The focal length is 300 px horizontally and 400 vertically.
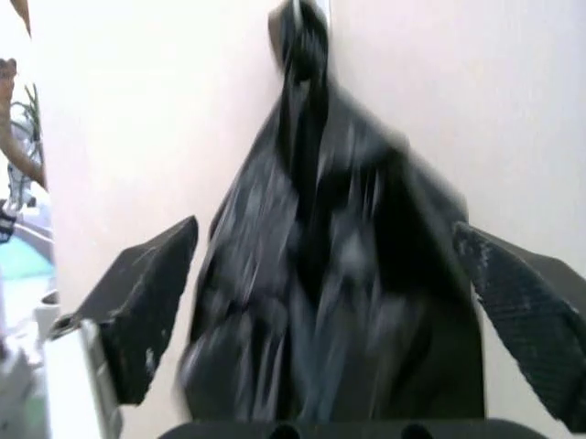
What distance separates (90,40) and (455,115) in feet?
1.74

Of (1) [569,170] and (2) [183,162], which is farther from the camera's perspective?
(2) [183,162]

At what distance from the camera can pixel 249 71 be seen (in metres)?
0.37

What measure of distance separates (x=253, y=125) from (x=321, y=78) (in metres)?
0.11

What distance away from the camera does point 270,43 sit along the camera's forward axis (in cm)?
35.5

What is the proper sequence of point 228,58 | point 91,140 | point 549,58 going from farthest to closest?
point 91,140 → point 228,58 → point 549,58

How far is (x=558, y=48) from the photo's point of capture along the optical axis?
25.7cm

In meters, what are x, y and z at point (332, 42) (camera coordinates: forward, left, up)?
(0.333, -0.047, 0.151)

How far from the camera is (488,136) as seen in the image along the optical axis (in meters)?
0.28

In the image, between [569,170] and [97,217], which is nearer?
[569,170]

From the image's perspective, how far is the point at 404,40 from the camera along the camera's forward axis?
303mm

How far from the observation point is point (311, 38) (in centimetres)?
28.9

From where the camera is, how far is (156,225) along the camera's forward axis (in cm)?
44.9

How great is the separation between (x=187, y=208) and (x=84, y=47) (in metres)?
0.28

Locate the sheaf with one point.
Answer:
(338, 274)

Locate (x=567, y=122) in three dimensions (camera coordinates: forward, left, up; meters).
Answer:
(0.258, -0.243, 0.065)

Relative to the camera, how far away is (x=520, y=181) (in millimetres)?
275

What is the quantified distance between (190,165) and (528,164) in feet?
1.27
